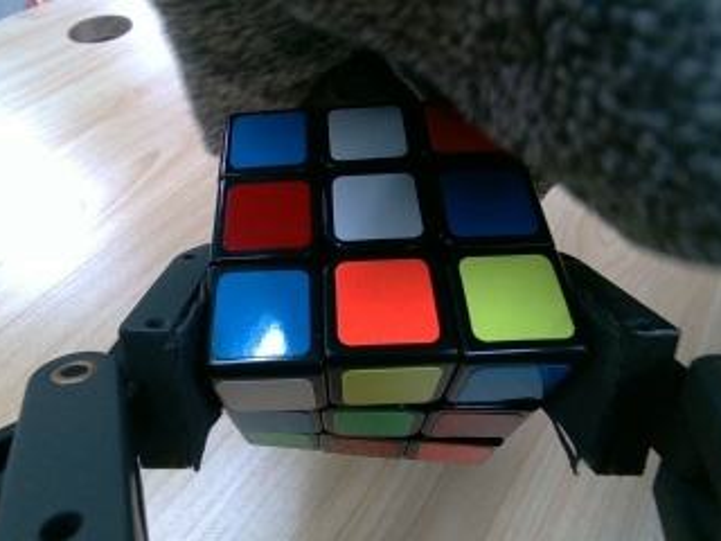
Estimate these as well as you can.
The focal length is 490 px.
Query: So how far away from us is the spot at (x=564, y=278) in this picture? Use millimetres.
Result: 81 mm
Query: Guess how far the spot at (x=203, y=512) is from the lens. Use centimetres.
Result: 15.1 cm
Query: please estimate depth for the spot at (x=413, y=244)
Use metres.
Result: 0.083 m
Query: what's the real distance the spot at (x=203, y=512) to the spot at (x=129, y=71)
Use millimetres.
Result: 299 mm
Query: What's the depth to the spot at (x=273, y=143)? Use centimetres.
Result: 9.3 cm
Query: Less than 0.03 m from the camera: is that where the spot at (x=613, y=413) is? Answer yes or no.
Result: No
